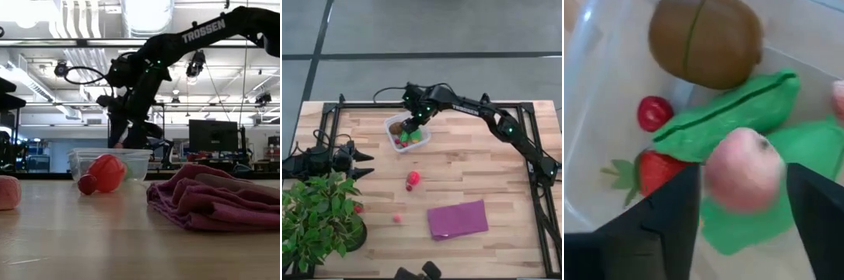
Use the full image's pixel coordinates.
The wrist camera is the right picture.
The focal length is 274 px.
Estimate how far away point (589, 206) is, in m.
0.23
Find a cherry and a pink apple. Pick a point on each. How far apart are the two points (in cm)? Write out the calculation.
Cherry: at (655, 111), depth ≈ 18.0 cm
Pink apple: at (745, 179), depth ≈ 10.4 cm
Offset across the image ≈ 6.3 cm
Depth offset = 18.0 − 10.4 = 7.6 cm
Distance = √(offset across the image² + depth offset²) = √(6.3² + 7.6²) = 9.9 cm
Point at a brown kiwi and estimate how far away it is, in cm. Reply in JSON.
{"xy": [704, 39], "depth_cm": 14.5}
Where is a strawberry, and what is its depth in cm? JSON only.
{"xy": [655, 172], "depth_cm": 17.5}
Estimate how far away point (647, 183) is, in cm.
17.8
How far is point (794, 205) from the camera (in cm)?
9.7
